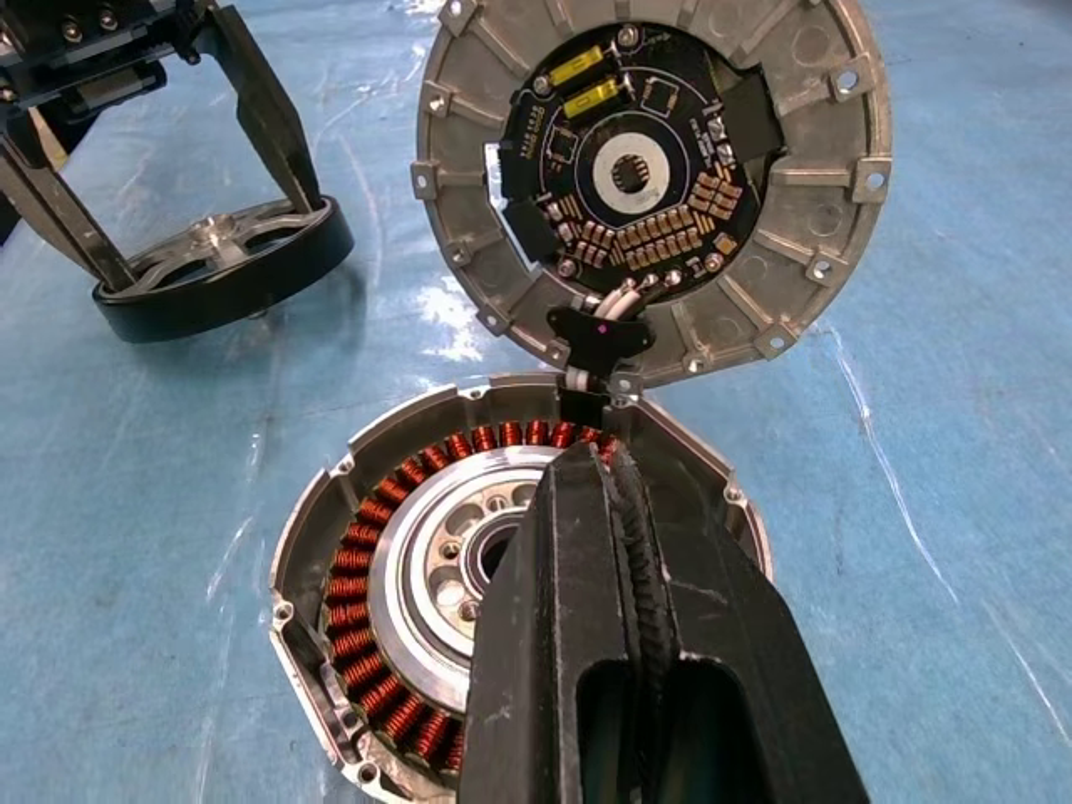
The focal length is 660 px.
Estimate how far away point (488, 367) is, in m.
0.21
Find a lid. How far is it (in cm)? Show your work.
Pixel: (660, 163)
Edges: (417, 195), (885, 195)
Size in pixels = 885 - 417 = 468 px
Actual size ≈ 9.2 cm
Distance = focal length · actual size / size in pixels = 660 · 9.2 / 468 = 13.0 cm
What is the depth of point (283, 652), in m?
0.11
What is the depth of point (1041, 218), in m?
0.24
